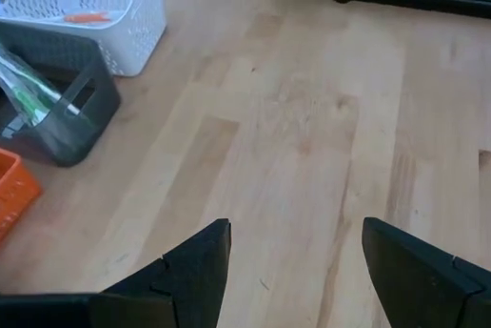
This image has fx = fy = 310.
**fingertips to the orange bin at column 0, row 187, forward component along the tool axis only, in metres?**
0.178

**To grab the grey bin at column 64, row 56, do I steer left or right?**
left

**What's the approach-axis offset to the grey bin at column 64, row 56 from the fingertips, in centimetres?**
32.2

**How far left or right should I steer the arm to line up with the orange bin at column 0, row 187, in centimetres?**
27.0 to the left

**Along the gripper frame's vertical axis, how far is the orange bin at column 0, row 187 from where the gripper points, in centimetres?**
5.8 down

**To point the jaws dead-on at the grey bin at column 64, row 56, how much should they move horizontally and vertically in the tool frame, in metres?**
0.270 to the left, then 0.064 up

